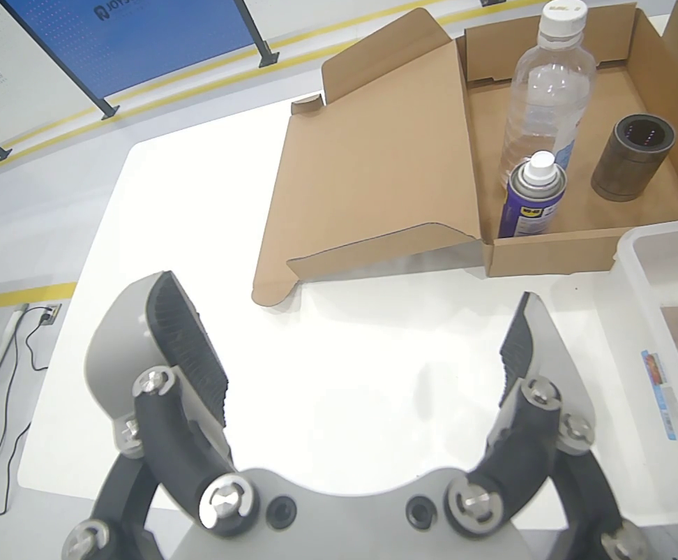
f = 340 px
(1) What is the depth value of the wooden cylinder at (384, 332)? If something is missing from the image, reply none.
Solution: none
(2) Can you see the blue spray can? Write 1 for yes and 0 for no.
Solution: 1
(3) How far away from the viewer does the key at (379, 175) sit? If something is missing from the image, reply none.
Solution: none
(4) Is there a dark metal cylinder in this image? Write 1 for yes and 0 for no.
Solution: 1
